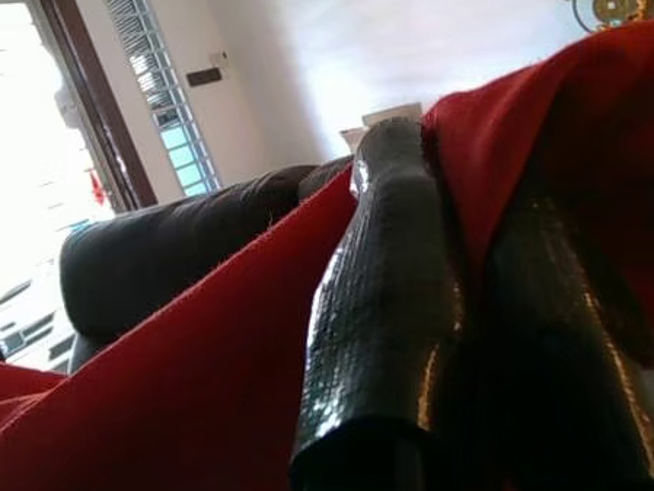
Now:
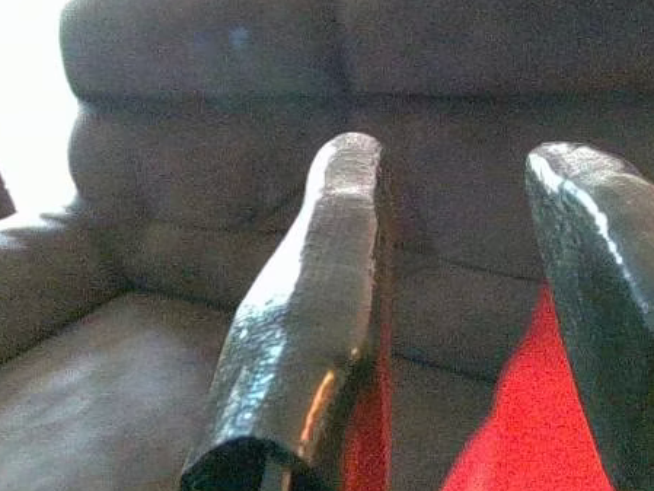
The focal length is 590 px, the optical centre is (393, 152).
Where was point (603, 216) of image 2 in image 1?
on the gripper
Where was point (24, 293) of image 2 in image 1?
out of view
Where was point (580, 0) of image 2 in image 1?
hidden
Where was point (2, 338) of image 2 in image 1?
out of view
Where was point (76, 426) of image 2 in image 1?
out of view
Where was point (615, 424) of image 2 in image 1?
on the gripper
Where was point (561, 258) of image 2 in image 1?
on the gripper
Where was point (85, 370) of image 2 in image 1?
out of view
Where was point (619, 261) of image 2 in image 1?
on the gripper
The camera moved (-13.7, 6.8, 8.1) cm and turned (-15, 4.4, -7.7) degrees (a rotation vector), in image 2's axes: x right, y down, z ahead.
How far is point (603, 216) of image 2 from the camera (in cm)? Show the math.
Match in image 1: it moves with the camera, so can't triangulate
Estimated depth ~ 6.9 cm
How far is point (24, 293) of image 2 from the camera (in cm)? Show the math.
Match in image 1: out of view, so can't triangulate
Estimated depth ~ 87.7 cm
